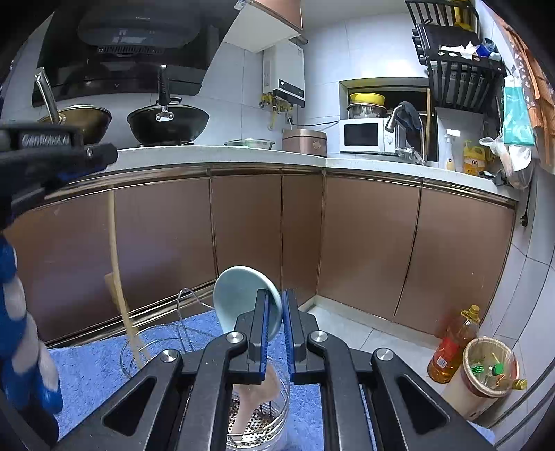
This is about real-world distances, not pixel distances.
As the crow flies, the spot at (x=436, y=201) to the spot at (x=388, y=393) is eighty-seven centimetres.
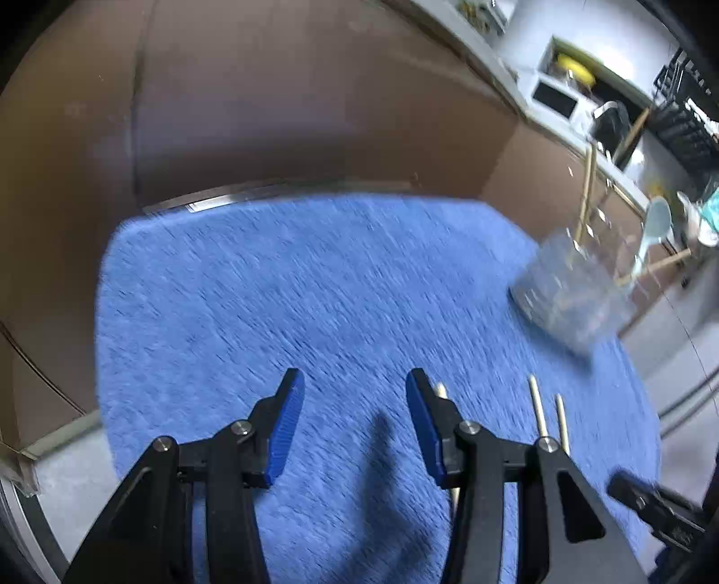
As the crow flies, the spot at (x=389, y=449) to the spot at (x=307, y=533) is six centimetres.
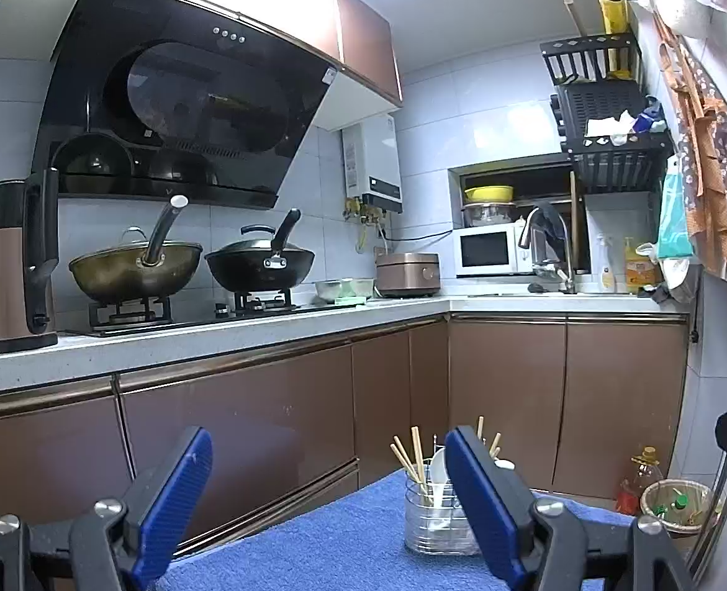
As the crow flies, the spot at (x=368, y=466) to the spot at (x=85, y=94) is one hundred twenty-six centimetres.
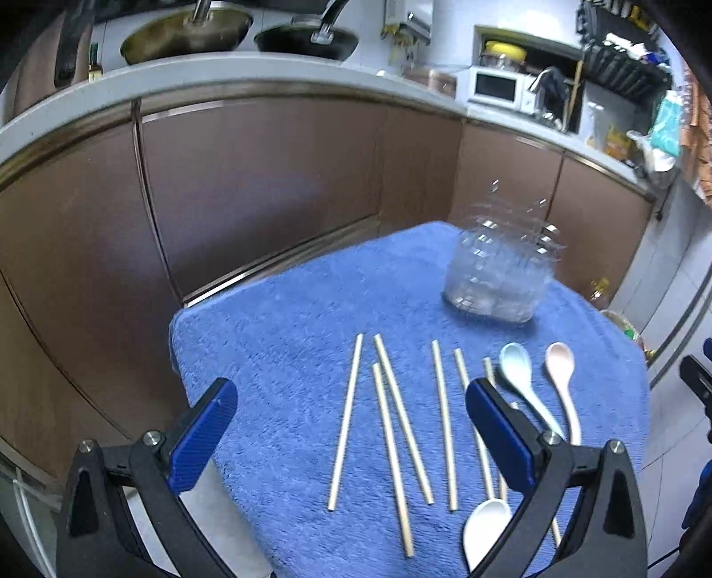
As the crow flies, the spot at (x=362, y=157) to the spot at (x=279, y=173) is twenty-five centimetres.
